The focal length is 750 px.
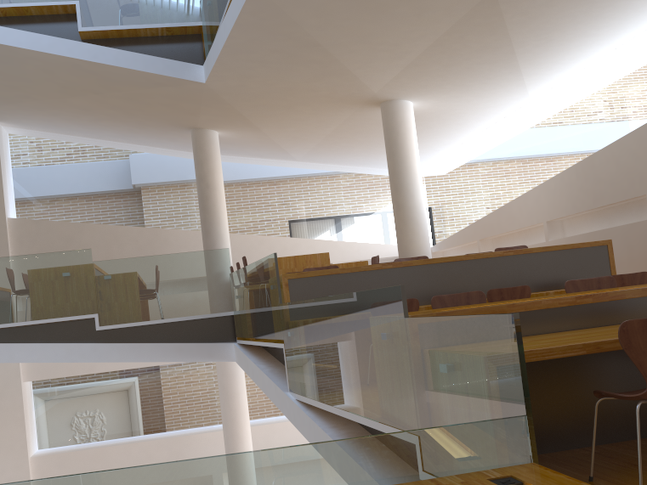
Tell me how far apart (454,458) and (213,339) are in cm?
674

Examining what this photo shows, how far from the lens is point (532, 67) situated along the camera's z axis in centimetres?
866

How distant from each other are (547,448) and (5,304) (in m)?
6.68

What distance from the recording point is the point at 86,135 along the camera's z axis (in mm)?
13329

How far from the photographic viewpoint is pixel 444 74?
888cm

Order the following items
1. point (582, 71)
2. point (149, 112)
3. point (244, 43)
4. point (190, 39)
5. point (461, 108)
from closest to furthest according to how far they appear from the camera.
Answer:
1. point (244, 43)
2. point (582, 71)
3. point (190, 39)
4. point (461, 108)
5. point (149, 112)

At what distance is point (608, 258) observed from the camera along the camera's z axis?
23.7 ft

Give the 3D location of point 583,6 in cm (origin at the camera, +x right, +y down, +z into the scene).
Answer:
(235, -214, 698)

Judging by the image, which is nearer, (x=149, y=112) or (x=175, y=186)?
(x=149, y=112)

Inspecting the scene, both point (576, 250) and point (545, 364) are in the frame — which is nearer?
point (545, 364)

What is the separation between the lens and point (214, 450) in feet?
43.0

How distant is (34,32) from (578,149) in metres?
6.77

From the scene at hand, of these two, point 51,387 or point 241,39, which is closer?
point 241,39

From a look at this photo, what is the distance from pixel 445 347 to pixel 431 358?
19cm

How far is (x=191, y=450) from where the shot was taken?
42.8 ft

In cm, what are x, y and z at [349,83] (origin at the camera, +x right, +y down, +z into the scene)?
(32, -192, 922)

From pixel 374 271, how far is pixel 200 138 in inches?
231

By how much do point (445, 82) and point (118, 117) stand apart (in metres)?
5.23

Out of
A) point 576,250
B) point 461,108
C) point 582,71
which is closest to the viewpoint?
point 576,250

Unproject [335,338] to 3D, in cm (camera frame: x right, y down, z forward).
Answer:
(8, 64, 504)

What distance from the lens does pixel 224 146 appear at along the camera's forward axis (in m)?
13.1

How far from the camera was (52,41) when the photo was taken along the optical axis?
29.4 ft

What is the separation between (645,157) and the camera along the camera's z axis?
7.86 meters
